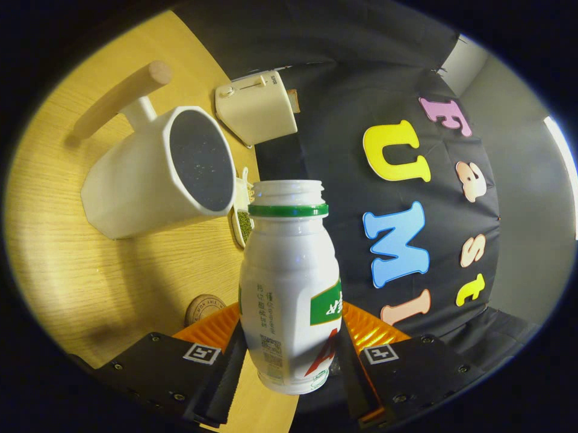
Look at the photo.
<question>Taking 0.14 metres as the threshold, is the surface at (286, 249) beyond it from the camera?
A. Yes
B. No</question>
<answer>B</answer>
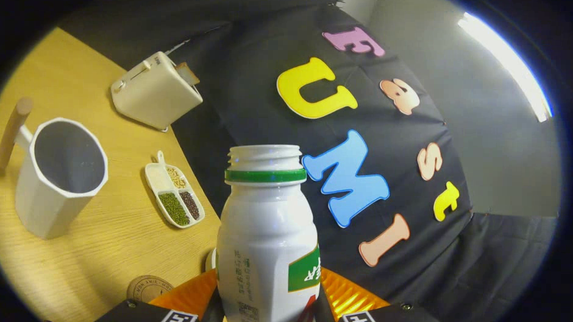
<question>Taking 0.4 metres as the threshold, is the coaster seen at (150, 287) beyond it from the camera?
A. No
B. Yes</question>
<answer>A</answer>
